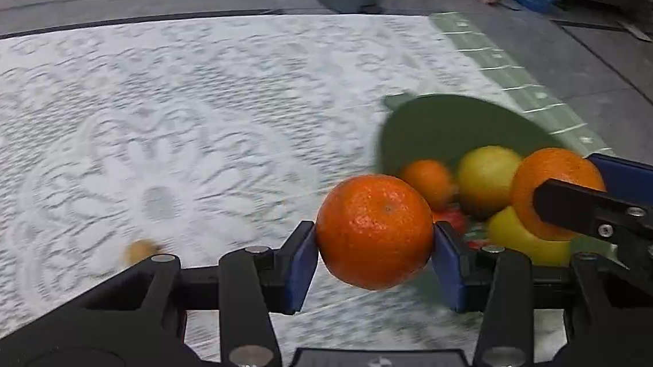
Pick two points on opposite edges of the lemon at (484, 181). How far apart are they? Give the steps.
Actual span ≈ 6.4 cm
Opposite edges: (473, 217), (495, 146)
Span in pixels = √((495 − 473)² + (217 − 146)²) = 74 px
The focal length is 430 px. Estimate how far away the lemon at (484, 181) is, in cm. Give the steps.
Distance from the camera = focal length × actual span / span in pixels = 430 × 6.4 / 74 = 37.2 cm
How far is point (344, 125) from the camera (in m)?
0.430
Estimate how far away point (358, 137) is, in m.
0.422
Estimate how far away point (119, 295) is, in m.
0.074
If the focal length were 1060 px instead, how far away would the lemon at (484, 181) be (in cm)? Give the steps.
Distance from the camera = focal length × actual span / span in pixels = 1060 × 6.4 / 74 = 91.7 cm
